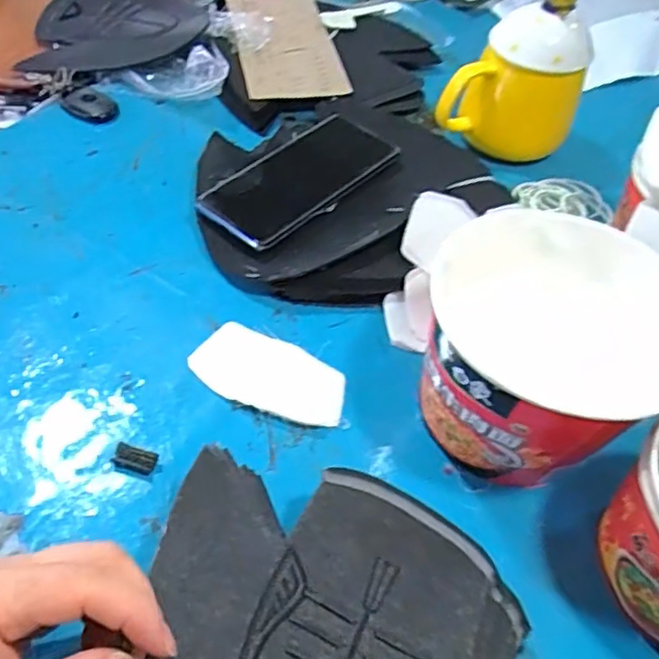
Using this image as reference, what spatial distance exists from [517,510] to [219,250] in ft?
0.857

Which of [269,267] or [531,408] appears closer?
[531,408]

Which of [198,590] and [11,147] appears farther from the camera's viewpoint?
[11,147]

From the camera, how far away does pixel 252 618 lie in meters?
0.282

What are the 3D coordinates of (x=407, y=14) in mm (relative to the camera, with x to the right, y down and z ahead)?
(81, -338, 700)

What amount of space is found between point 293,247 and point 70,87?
0.299m

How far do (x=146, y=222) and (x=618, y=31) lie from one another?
52.6 cm

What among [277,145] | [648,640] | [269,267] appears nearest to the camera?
[648,640]

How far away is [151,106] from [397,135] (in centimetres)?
22.8

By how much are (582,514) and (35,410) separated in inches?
12.92

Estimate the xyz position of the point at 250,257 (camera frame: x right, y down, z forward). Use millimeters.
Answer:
(-57, -51, 456)

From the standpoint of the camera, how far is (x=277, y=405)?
39.8 centimetres

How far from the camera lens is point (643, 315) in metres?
0.336

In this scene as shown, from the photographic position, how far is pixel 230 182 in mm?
489

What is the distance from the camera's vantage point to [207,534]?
11.83 inches

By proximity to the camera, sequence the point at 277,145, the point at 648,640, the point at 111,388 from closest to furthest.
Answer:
1. the point at 648,640
2. the point at 111,388
3. the point at 277,145

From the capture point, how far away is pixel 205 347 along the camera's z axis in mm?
418

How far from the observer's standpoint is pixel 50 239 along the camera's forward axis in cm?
47.2

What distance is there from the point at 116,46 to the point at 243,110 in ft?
0.521

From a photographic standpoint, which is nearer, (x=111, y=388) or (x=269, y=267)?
(x=111, y=388)

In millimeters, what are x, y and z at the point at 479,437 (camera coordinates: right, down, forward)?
(78, 57, 353)

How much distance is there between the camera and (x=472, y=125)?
55.7cm

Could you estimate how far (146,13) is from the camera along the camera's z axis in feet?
2.107
